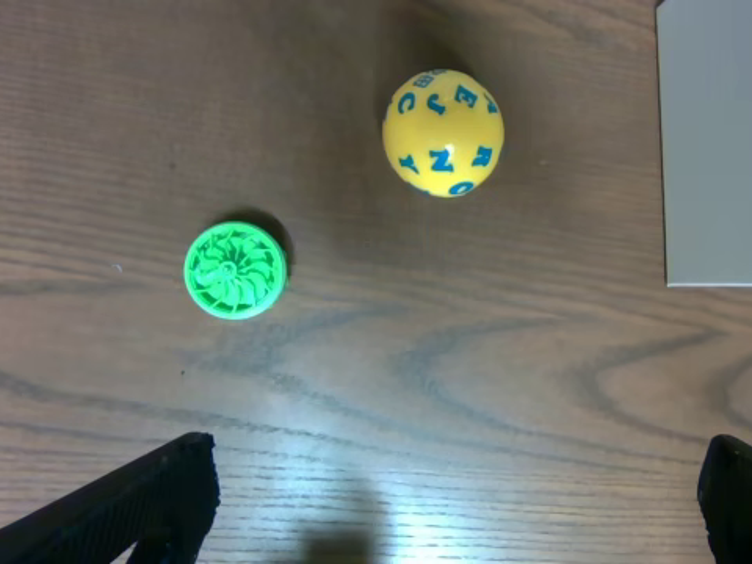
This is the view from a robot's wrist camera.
How much is the width of the green disc? Measure in m. Roughly is fine. Number only.
Answer: 0.05
Looking at the ball, how wide is it? Measure in m. Roughly is fine. Number only.
Answer: 0.06
